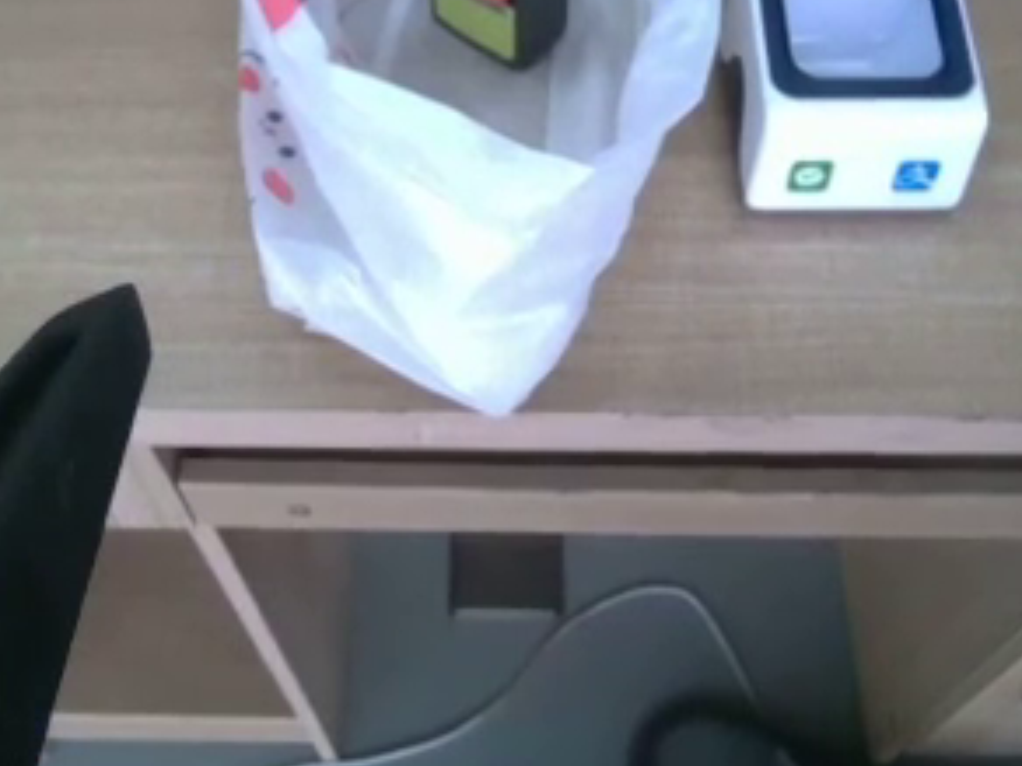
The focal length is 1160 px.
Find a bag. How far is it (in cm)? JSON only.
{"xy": [449, 173], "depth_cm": 35.9}
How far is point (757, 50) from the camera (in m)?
0.471
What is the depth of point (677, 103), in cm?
43.2
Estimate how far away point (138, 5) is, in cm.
57.2
